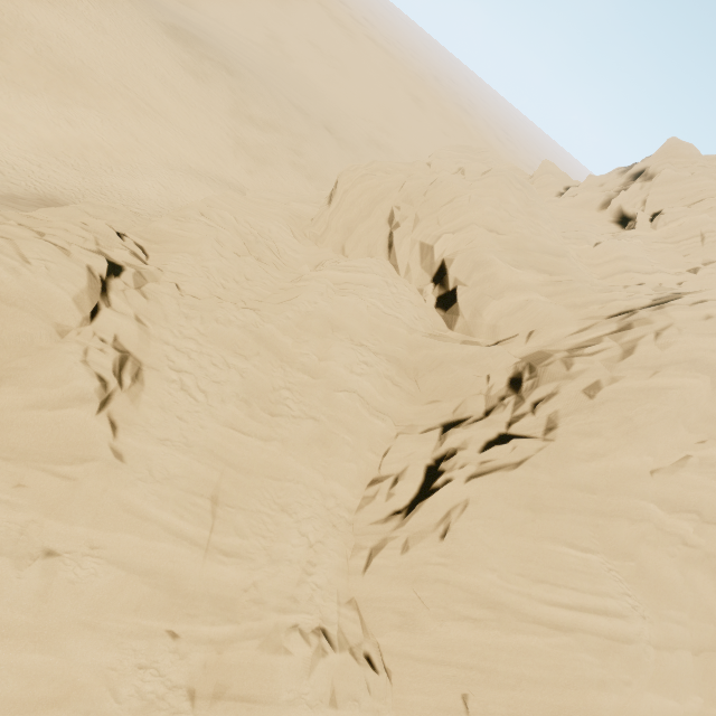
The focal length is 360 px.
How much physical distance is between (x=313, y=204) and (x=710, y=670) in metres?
39.7

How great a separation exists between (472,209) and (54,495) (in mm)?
18477

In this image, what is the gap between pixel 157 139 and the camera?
113 ft

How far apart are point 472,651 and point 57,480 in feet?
40.5

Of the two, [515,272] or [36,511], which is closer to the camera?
[36,511]

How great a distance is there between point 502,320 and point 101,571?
53.7ft

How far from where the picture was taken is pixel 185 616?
31.1 feet

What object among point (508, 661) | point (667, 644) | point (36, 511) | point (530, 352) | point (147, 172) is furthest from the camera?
point (147, 172)

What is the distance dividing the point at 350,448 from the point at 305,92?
82563 millimetres

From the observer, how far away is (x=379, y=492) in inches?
563

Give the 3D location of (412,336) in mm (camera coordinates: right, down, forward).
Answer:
(2636, -1060, 17391)

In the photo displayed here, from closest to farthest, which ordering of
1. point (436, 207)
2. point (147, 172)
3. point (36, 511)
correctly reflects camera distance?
point (36, 511) < point (436, 207) < point (147, 172)

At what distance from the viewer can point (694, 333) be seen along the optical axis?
39.1ft

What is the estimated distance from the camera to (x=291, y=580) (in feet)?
37.0

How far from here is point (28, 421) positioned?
9164 mm

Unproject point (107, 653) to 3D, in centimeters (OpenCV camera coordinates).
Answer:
(-591, 699, 846)

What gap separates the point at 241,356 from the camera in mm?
13297

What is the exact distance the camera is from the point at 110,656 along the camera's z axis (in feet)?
27.8

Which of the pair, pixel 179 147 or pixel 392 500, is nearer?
pixel 392 500

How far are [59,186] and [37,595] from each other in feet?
100

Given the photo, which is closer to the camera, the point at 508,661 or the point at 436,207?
the point at 508,661

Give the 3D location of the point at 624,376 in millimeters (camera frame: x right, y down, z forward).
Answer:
(8973, 621, 12039)

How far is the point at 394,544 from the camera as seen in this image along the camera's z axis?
12.3 meters
